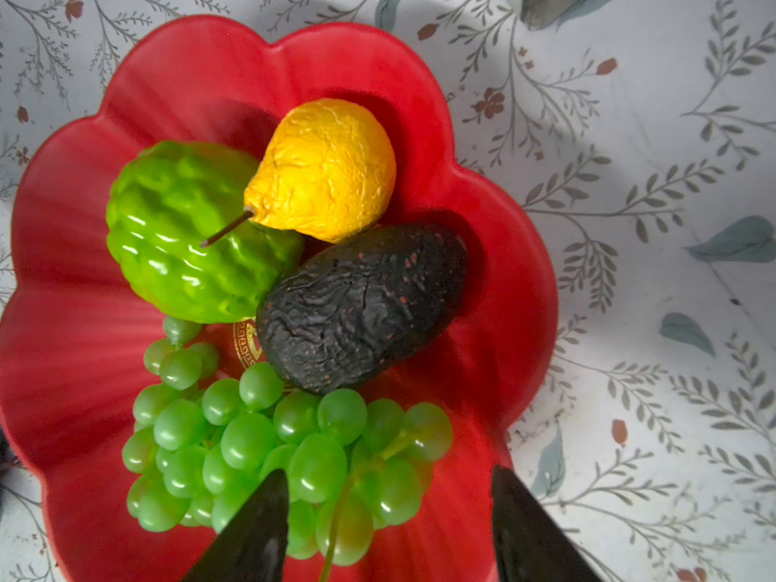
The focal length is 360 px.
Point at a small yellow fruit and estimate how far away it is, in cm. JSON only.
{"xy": [321, 185], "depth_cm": 12.4}
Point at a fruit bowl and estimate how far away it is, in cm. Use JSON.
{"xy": [202, 85], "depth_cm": 16.3}
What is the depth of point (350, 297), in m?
0.125
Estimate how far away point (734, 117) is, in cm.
14.6
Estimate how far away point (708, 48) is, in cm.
14.8
